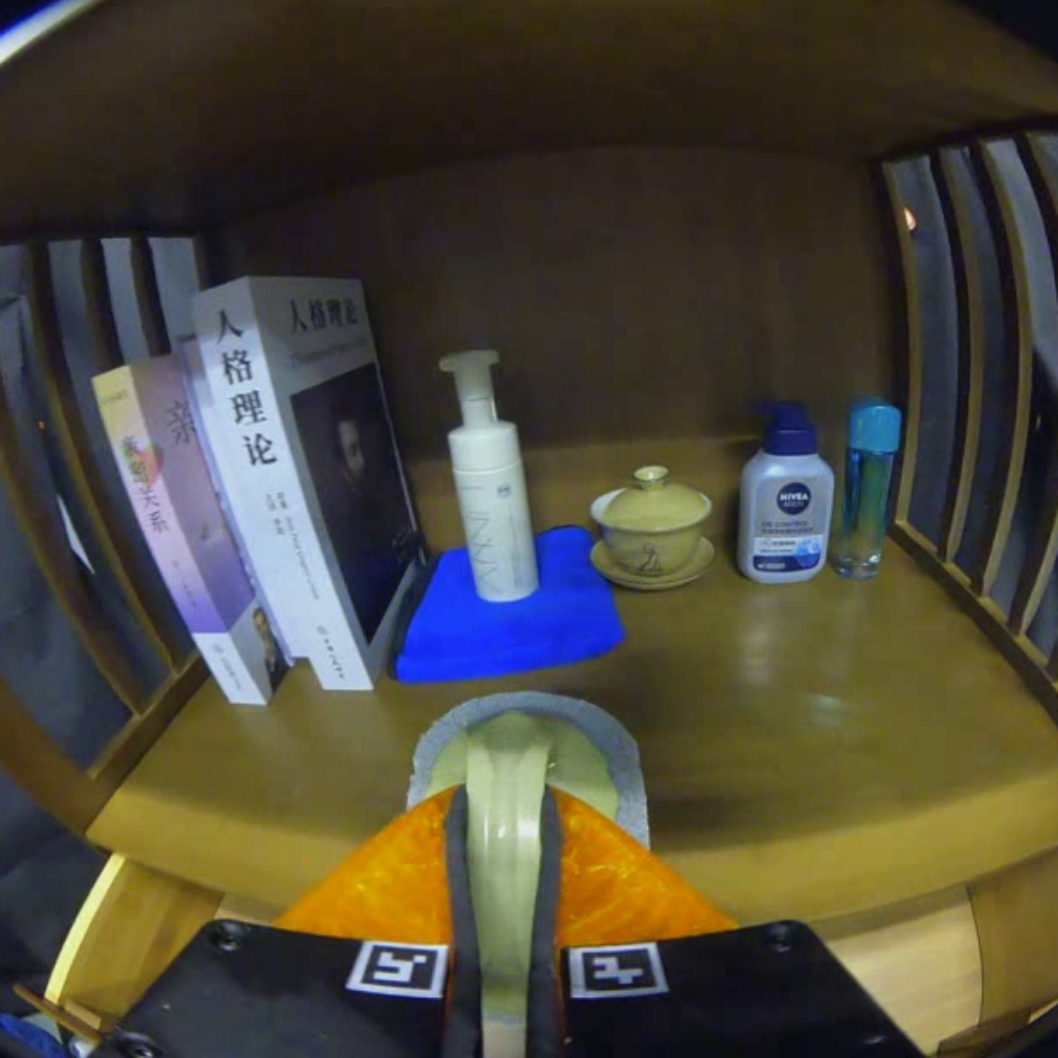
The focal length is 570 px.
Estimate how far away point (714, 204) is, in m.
0.303
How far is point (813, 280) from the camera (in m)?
0.321
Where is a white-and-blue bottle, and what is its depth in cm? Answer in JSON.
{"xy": [783, 474], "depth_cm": 31.5}
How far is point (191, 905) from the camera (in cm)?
24.5
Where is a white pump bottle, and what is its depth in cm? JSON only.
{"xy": [483, 439], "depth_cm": 31.9}
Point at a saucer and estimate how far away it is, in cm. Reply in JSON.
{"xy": [706, 552], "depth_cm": 38.1}
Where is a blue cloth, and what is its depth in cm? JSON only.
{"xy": [476, 638], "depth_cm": 31.8}
